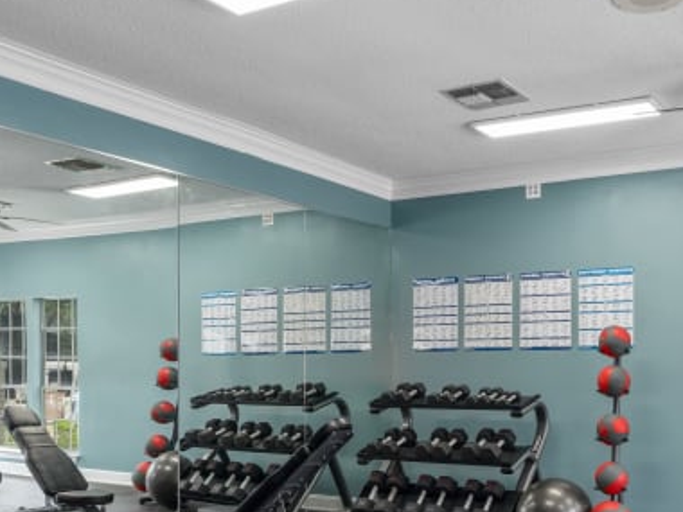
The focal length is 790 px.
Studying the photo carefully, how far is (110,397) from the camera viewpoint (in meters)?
4.77

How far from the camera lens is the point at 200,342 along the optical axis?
5204 mm

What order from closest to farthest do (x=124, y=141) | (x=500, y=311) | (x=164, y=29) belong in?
(x=164, y=29) < (x=124, y=141) < (x=500, y=311)

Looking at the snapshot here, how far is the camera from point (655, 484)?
500cm

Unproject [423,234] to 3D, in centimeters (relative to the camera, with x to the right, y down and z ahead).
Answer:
(70, -16, 651)

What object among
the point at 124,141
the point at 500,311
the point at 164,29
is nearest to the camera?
the point at 164,29

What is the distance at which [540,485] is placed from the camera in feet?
15.9

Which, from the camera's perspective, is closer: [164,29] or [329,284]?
[164,29]

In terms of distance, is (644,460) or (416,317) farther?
(416,317)

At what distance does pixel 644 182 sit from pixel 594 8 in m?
2.31

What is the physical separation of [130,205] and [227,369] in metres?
1.17

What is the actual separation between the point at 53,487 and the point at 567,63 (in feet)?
11.3

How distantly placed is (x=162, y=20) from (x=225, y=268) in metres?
1.86

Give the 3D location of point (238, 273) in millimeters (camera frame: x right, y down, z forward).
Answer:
(-633, 148, 5488)

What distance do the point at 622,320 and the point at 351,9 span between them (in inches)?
116

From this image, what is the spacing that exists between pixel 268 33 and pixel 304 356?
249 centimetres

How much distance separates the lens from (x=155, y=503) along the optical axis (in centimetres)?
490

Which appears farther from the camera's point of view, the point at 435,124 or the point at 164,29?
the point at 435,124

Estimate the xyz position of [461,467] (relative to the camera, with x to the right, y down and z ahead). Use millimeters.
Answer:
(912, 1623, 5818)

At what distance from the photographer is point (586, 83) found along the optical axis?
4270mm

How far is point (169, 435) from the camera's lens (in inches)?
196

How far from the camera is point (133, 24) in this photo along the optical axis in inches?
158

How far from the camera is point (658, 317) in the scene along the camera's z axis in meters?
5.16
